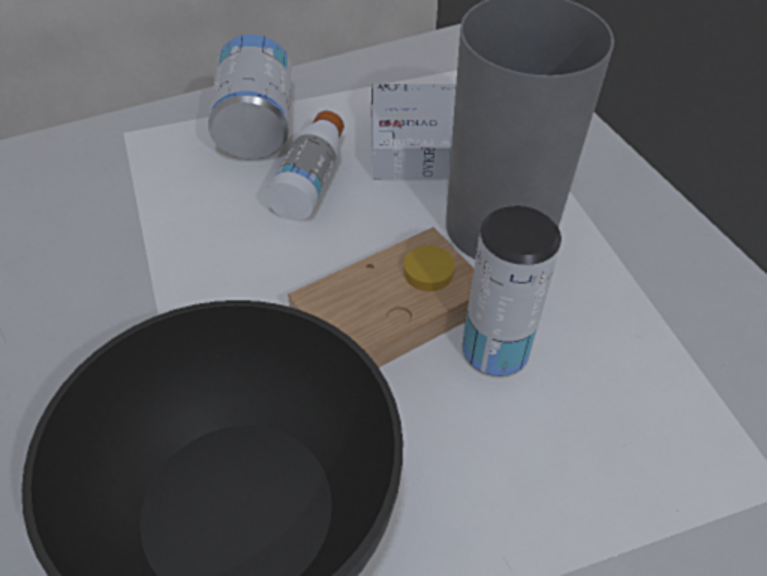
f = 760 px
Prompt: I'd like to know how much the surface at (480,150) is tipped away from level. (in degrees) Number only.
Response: 89

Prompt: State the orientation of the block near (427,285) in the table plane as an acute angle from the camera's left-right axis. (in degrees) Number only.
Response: 33

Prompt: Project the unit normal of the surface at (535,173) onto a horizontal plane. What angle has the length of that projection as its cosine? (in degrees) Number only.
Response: 1

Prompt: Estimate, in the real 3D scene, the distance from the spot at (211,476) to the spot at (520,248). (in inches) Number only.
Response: 10.1

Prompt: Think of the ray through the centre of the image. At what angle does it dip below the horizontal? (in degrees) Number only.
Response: 50

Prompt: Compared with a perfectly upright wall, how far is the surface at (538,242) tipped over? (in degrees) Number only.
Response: 90

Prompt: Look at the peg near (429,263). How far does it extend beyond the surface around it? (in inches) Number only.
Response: 0.4

